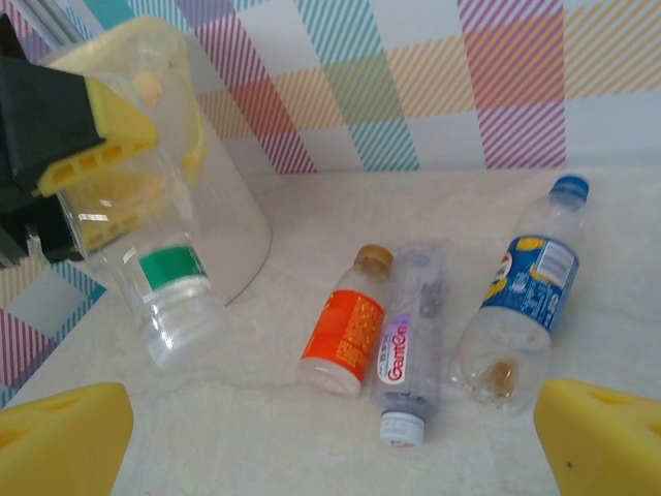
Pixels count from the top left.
- If the orange-labelled bottle at (336, 359) were shoved sideways into the blue-labelled bottle at (501, 357), which side of the orange-labelled bottle at (336, 359) would take the hit, right or left, as the camera sees it?
- right
- If this photo were mirrored by mistake, on which side of the blue-labelled bottle at (501, 357) would the orange-labelled bottle at (336, 359) appear, right or left?
- right
